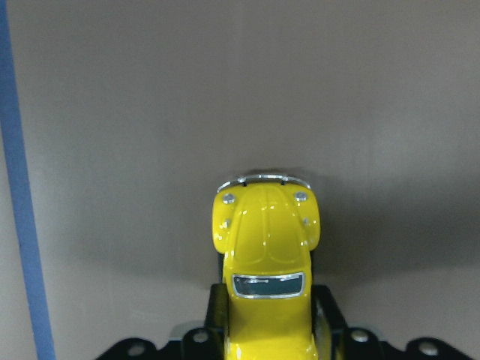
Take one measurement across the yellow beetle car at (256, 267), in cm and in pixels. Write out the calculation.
Real size: about 3.6 cm
Edges: (223, 267), (310, 267)
Size in the image = 310 - 223 = 87 px
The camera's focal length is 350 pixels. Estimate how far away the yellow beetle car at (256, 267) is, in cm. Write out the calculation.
Distance = focal length * real size / size in the image = 350 * 3.6 / 87 = 14.5 cm
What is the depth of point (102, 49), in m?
0.16
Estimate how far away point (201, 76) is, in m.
0.16
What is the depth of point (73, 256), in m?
0.17
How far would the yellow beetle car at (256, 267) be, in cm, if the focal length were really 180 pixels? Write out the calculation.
Distance = focal length * real size / size in the image = 180 * 3.6 / 87 = 7.4 cm
